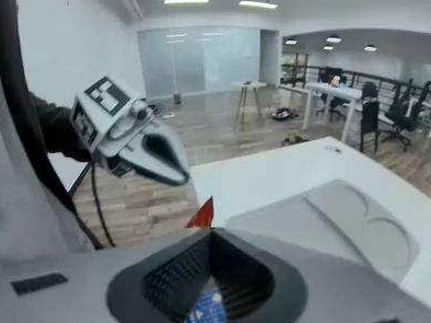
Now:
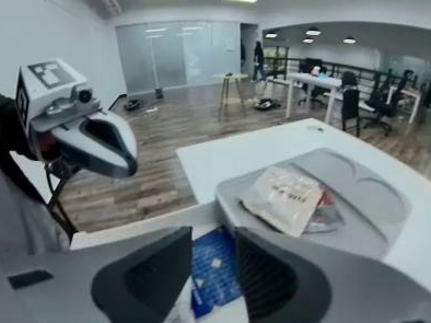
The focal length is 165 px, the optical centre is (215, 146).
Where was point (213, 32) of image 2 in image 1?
[233, 38]
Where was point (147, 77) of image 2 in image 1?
[166, 82]
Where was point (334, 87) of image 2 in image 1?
[353, 98]
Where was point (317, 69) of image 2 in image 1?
[337, 79]
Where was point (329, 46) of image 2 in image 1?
[350, 53]
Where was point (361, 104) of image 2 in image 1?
[380, 116]
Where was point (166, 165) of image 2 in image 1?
hidden
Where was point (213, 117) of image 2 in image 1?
[229, 126]
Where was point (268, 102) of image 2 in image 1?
[285, 112]
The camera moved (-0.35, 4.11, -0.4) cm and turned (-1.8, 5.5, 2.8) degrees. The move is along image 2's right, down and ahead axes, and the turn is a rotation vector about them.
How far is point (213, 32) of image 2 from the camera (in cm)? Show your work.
Same point in image 1: (233, 38)
Lens distortion: too large to triangulate
Depth ≈ 493.0 cm
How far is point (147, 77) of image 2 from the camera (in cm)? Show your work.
Same point in image 1: (166, 82)
Lens distortion: too large to triangulate
Depth ≈ 506.3 cm
